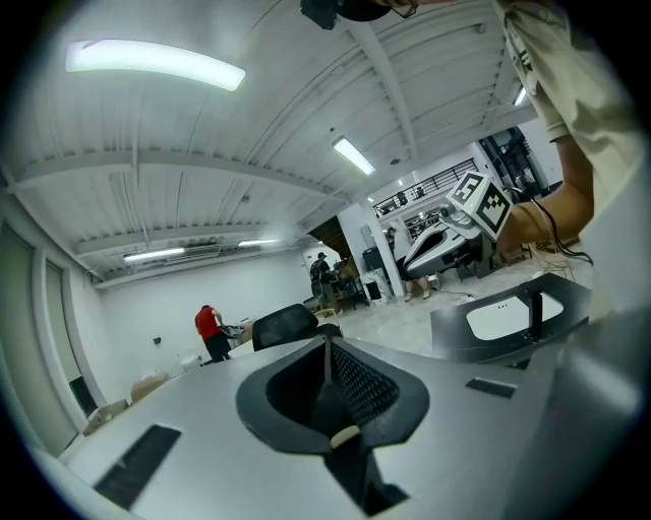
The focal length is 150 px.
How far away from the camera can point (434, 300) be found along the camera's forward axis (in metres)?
2.514

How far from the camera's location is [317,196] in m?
3.411

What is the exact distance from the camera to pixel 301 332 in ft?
2.532

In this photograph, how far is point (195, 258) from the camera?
2.965 metres

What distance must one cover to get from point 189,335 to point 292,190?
403.2cm

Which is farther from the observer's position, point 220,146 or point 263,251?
point 263,251

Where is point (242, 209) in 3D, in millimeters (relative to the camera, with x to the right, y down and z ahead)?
(-1612, -1002, 2703)

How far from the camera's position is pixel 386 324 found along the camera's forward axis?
2476 mm

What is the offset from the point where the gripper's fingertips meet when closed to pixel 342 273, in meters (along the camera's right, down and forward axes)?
(0.509, 0.338, 4.401)

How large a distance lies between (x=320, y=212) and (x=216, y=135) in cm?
337.7

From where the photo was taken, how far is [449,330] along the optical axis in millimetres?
588

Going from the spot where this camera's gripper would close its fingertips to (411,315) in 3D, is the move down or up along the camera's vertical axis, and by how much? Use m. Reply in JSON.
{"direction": "down", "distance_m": 0.912}

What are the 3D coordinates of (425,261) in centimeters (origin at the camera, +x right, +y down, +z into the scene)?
(18.8, 0.2, 25.6)

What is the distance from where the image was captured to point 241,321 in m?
3.783

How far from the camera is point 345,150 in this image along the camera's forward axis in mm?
1728

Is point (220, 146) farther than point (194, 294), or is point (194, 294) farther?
point (194, 294)

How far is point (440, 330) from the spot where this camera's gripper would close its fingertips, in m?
0.829

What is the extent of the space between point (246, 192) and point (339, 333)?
2.555m

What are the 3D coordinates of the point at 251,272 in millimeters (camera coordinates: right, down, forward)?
(-2275, 376, 4481)

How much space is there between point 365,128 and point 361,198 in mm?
2078

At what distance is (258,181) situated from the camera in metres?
2.154

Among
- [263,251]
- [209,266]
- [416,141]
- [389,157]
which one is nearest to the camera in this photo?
[416,141]

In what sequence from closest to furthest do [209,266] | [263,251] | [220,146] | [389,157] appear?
[220,146] → [389,157] → [209,266] → [263,251]

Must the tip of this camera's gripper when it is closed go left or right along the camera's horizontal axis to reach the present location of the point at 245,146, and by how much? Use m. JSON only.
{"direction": "left", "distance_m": 0.950}

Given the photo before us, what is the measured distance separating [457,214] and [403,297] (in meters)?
3.729

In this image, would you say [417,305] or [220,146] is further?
[417,305]

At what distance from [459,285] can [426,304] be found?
870 millimetres
